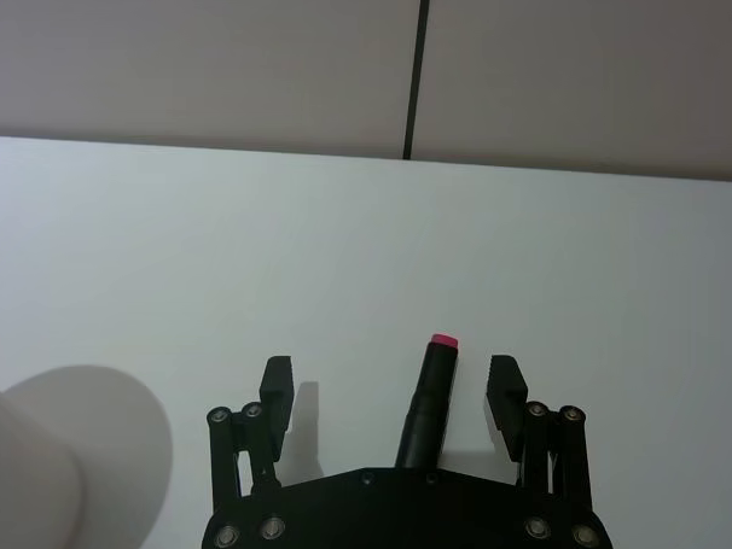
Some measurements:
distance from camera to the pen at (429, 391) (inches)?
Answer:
7.7in
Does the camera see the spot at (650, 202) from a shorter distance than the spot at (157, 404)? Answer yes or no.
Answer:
no
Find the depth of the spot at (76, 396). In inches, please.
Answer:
8.1in
